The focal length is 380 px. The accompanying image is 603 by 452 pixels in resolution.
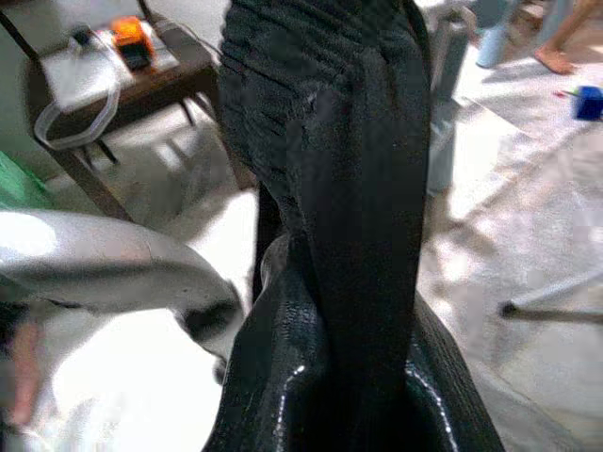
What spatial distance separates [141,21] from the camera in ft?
3.334

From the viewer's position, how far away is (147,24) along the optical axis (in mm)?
985

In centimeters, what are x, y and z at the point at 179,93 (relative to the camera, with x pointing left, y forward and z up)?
(27.3, 86.4, 29.4)

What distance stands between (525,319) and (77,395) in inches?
41.98

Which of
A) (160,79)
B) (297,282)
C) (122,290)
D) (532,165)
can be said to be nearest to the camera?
(297,282)

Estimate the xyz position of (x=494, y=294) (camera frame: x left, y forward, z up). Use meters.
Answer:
(-0.464, 0.914, -0.168)

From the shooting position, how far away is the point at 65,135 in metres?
0.781

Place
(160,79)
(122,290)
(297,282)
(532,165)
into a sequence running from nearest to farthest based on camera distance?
1. (297,282)
2. (122,290)
3. (160,79)
4. (532,165)

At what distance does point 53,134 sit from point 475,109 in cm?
121.1

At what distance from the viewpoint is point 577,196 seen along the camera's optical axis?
1.037 metres

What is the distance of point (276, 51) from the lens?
89 millimetres

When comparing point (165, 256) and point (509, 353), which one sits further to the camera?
point (509, 353)

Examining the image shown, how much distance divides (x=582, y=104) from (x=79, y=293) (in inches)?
55.27

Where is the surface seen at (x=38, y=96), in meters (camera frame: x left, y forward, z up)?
(0.588, 0.859, 0.287)

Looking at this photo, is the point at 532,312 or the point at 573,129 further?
the point at 573,129

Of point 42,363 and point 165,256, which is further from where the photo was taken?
point 42,363

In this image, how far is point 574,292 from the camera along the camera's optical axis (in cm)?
89.3

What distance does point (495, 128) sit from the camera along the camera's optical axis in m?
1.216

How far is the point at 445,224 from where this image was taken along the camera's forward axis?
3.401 ft

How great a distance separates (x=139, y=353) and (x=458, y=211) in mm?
913

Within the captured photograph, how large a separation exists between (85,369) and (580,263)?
4.090ft

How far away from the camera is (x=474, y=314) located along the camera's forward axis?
2.933ft

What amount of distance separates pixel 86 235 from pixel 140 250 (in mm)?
52
